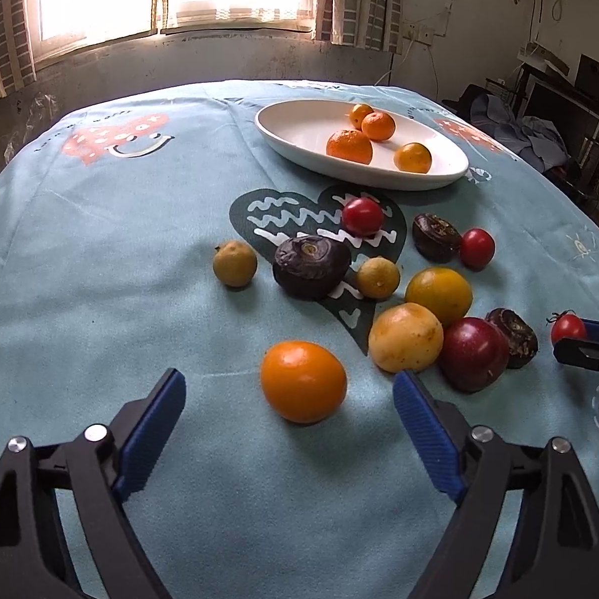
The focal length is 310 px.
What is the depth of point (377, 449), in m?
0.12
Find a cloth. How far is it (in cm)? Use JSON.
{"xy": [76, 283], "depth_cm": 16.7}
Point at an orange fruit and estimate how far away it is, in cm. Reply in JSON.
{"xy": [303, 380], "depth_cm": 11.9}
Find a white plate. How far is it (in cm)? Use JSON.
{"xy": [298, 128], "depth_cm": 35.6}
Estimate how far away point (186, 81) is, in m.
0.87
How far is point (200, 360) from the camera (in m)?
0.15
